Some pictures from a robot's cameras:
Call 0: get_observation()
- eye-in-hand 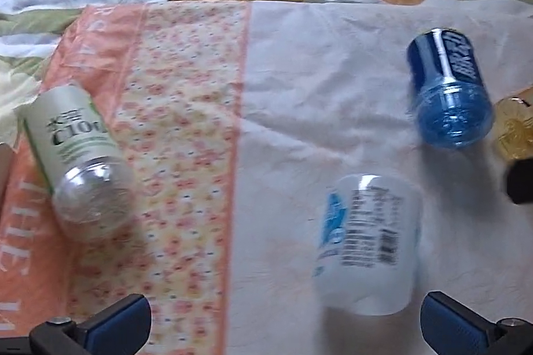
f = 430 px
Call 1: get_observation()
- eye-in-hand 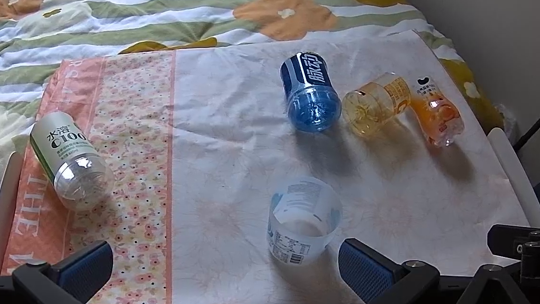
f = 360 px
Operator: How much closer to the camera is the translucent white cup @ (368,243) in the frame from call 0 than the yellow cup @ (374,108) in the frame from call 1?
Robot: 5.9 inches.
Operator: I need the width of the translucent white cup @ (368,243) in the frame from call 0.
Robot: Roughly 2.4 inches.
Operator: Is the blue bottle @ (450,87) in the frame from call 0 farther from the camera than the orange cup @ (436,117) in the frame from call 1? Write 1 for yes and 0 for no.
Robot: 0
